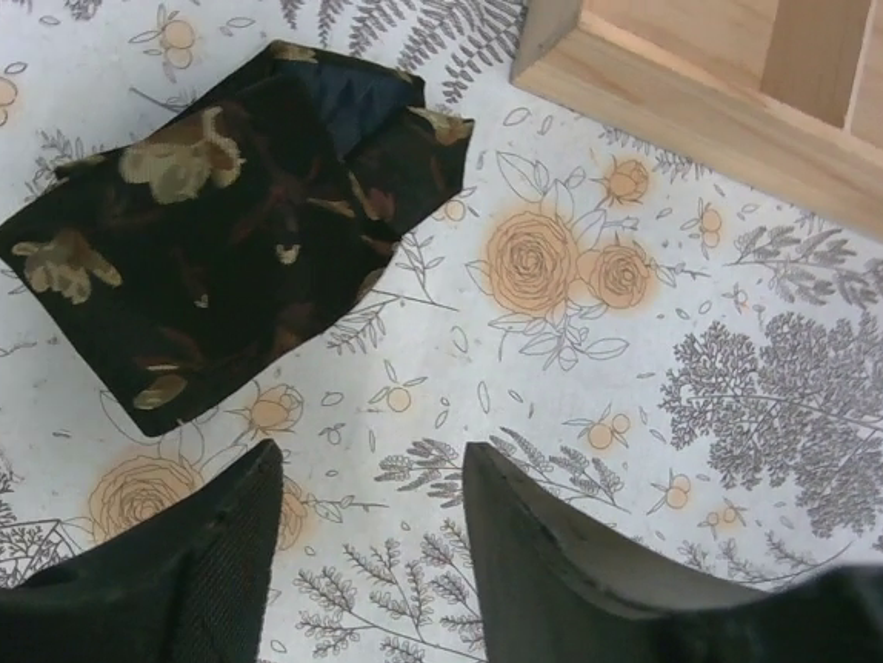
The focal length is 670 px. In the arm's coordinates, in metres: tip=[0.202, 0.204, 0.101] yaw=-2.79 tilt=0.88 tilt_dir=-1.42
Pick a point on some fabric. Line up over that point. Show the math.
Fabric: pixel (205, 242)
Where the gripper would land: (313, 423)
Gap right in the image ≈ -0.036 m
Gap up in the image ≈ 0.053 m
Image right, in the arm's axes = (cos(yaw), sin(yaw)) = (cos(-2.79), sin(-2.79)) = (-0.939, -0.344)
Image up, in the arm's axes = (-sin(yaw), cos(yaw)) = (0.344, -0.939)
Move = gap right × image right + gap up × image up = -0.036 × (-0.939, -0.344) + 0.053 × (0.344, -0.939) = (0.052, -0.037) m
New position = tip + move = (0.202, 0.204) + (0.052, -0.037) = (0.254, 0.167) m
Distance to move = √(0.052² + (-0.037)²) = 0.064 m
Lined up before the move (within 0.02 m)? 0.064 ≥ 0.02, so no
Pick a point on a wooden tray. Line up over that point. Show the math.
Wooden tray: pixel (843, 100)
Where the gripper would land: (313, 423)
Gap right in the image ≈ 0.192 m
Gap up in the image ≈ 0.118 m
Image right, in the arm's axes = (cos(yaw), sin(yaw)) = (cos(-2.79), sin(-2.79)) = (-0.939, -0.344)
Image up, in the arm's axes = (-sin(yaw), cos(yaw)) = (0.344, -0.939)
Move = gap right × image right + gap up × image up = 0.192 × (-0.939, -0.344) + 0.118 × (0.344, -0.939) = (-0.140, -0.177) m
New position = tip + move = (0.202, 0.204) + (-0.140, -0.177) = (0.062, 0.027) m
Distance to move = √((-0.140)² + (-0.177)²) = 0.226 m
Lined up before the move (within 0.02 m)? 0.226 ≥ 0.02, so no
